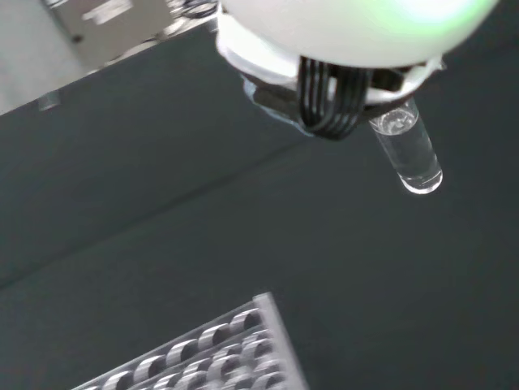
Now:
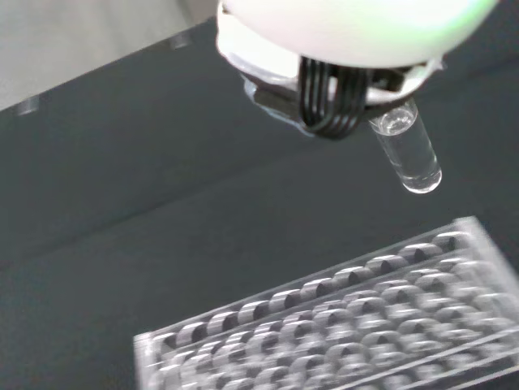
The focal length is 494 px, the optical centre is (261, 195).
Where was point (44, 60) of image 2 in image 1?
out of view
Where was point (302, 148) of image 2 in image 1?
[150, 216]
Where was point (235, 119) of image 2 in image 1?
[86, 189]
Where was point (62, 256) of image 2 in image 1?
out of view
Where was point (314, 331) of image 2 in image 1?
out of view
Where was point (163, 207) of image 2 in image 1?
[5, 289]
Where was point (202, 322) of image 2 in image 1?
out of view
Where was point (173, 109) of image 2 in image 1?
[24, 179]
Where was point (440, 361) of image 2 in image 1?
out of view
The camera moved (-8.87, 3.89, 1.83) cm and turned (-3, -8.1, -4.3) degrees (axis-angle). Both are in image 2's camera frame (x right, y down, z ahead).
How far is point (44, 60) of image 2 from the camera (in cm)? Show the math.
Same point in image 1: out of view, so can't triangulate
Depth by eye ~ 136.8 cm
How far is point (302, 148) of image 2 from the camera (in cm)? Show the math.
Same point in image 1: (150, 216)
Lens distortion: small
Without the rotation = (150, 216) rotated by (3, 8.1, 4.3) degrees = (221, 184)
Parallax in x = 221 - 302 = -81 px
Pixels from centre = 221 - 261 = -40 px
Depth = (focal length * move right - pixels from centre * move ahead) / parallax = (494 * (-8.87) - (-40) * 1.83) / (-81) = (-4381.78 - (-73.2)) / (-81) = -4308.58 / (-81) = 53.2 cm
